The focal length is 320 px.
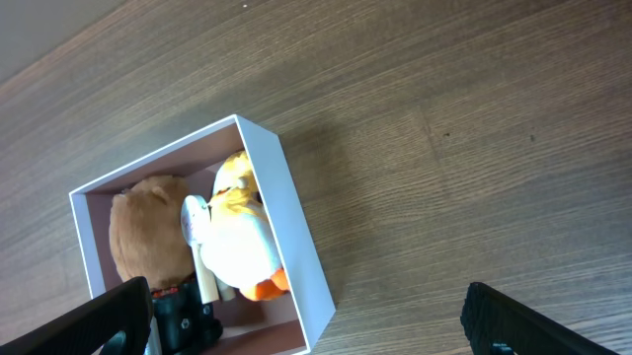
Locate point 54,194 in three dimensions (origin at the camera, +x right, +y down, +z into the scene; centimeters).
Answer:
(-34.9, 2.5, 42.8)

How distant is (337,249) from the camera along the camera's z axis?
32.0 cm

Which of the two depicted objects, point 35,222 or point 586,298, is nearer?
point 586,298

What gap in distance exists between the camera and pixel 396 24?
0.321 metres

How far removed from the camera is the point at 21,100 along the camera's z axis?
460mm

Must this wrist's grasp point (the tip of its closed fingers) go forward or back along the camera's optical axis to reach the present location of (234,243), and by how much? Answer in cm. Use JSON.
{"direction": "forward", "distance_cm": 17.9}

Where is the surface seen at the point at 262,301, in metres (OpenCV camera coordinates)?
(-0.054, 0.132, 0.338)

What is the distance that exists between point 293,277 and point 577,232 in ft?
0.787

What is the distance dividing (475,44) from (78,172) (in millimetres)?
494

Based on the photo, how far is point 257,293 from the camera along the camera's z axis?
29.4 cm

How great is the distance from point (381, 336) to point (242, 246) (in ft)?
0.521

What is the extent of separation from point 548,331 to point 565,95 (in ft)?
0.956

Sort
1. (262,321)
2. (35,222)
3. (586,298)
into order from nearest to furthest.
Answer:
(586,298) → (262,321) → (35,222)

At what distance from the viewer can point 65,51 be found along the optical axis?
443mm

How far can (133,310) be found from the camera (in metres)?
0.084

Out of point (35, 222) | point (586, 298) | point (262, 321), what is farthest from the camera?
point (35, 222)

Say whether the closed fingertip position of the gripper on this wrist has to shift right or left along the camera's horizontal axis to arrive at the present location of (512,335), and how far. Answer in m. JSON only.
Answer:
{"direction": "right", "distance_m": 0.047}

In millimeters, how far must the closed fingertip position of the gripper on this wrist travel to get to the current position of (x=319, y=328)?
186

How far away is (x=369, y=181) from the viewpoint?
1.039ft

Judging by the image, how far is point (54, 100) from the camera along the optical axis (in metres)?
0.442

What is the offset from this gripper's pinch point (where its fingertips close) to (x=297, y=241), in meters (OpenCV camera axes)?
(-0.014, 0.023, 0.192)

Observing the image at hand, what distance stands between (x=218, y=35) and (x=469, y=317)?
15.20 inches

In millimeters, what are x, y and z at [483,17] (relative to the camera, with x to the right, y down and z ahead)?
(161, -150, 300)

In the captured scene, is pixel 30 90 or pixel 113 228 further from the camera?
pixel 30 90

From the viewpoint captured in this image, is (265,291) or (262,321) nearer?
(265,291)

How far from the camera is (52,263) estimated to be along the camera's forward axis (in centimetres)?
42.0

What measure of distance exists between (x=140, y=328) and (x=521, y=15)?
1.204 ft
